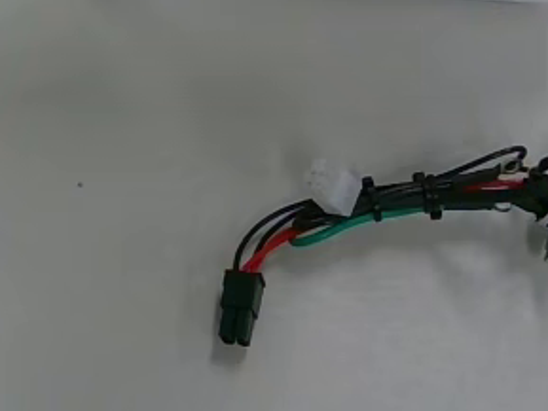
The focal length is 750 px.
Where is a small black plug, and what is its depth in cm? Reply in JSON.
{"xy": [241, 296], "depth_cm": 27.2}
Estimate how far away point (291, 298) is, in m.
0.285
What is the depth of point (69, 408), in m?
0.264
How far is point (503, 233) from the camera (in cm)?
29.8
